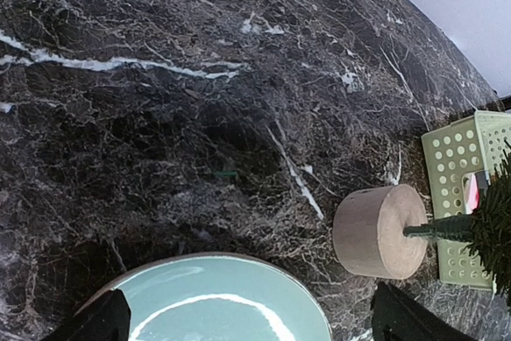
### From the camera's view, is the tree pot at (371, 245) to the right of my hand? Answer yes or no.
yes

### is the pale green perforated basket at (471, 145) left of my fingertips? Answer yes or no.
no

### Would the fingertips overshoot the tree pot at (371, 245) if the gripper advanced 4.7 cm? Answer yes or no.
no

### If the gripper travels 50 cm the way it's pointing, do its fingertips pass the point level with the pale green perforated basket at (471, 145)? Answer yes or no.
yes

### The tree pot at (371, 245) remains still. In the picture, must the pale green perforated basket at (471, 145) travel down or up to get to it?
down

